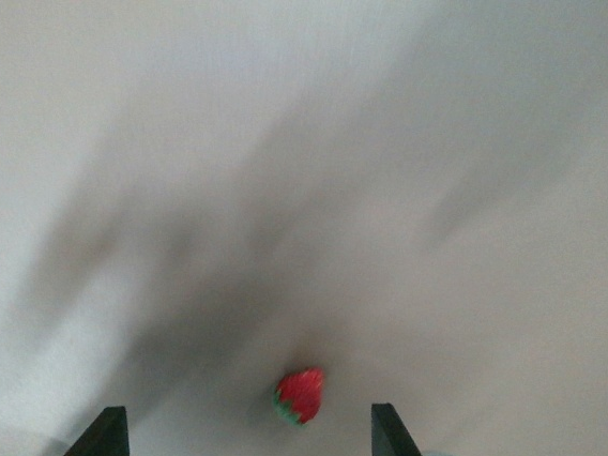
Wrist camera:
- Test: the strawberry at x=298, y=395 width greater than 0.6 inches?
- yep
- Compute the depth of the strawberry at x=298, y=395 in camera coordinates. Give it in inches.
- 9.6 inches
